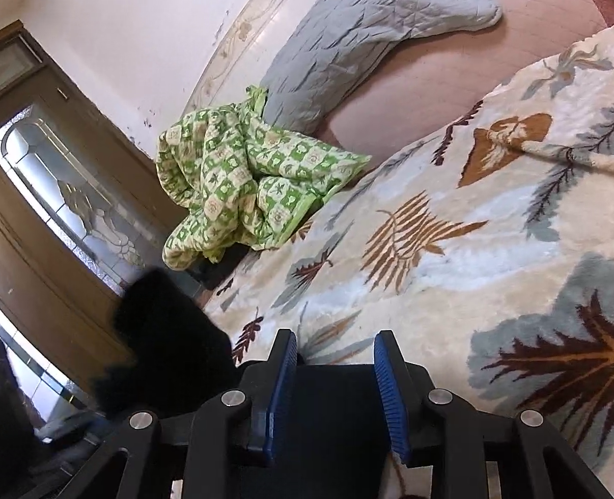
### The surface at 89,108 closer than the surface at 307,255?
No.

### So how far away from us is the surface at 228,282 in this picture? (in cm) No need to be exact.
About 82 cm.

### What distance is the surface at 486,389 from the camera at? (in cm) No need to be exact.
About 14 cm.

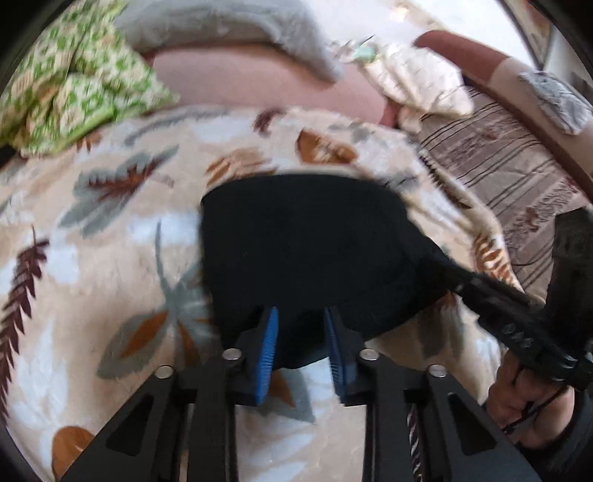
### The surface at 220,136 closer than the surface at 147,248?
No.

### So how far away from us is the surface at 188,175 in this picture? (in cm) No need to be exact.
About 21 cm.

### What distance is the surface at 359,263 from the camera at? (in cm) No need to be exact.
About 16 cm.

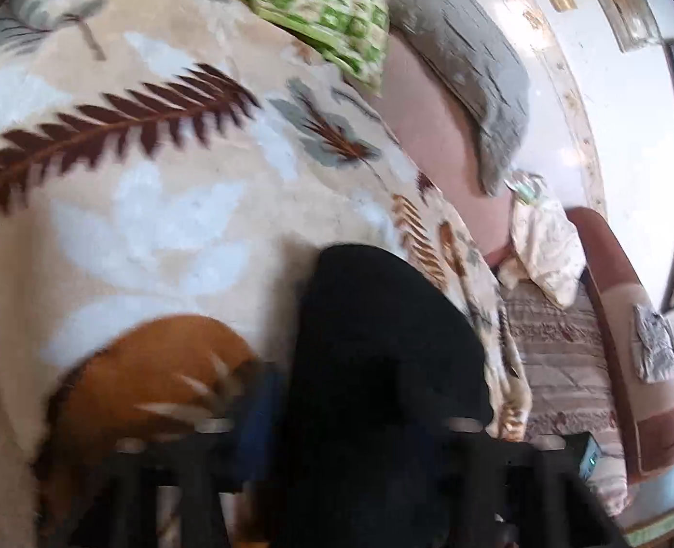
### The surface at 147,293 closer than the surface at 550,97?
Yes.

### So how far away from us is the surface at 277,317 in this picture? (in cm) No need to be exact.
About 16 cm.

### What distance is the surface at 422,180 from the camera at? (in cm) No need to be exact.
About 55 cm.

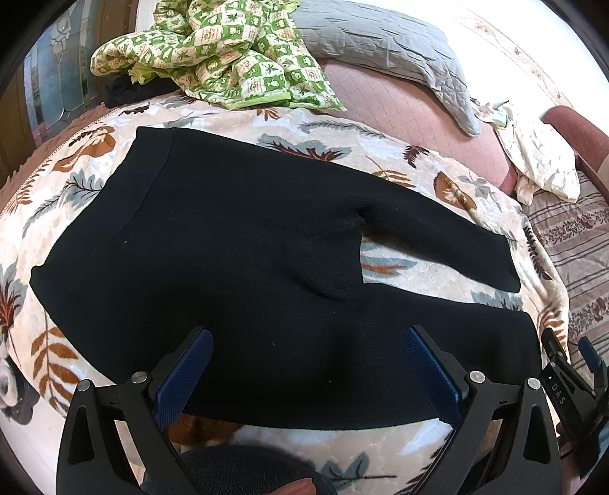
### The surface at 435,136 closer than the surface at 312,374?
No.

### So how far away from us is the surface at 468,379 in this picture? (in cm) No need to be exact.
About 6 cm.

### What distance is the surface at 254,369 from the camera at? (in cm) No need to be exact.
About 14 cm.

